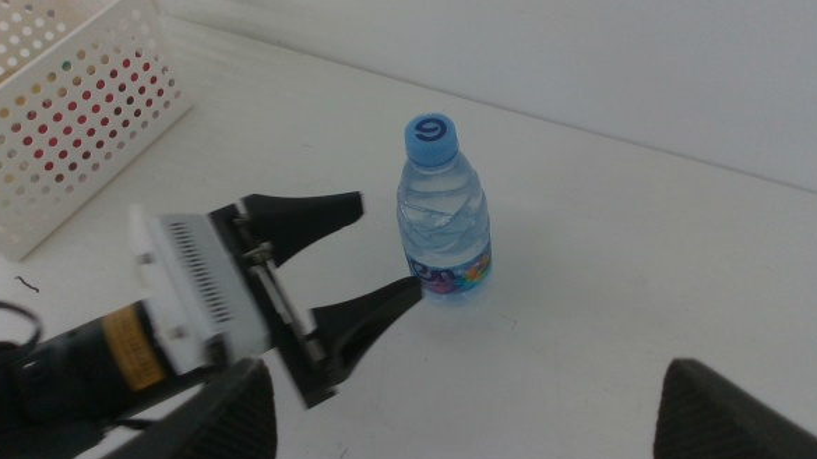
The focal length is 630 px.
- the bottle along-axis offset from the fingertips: 28.8 cm
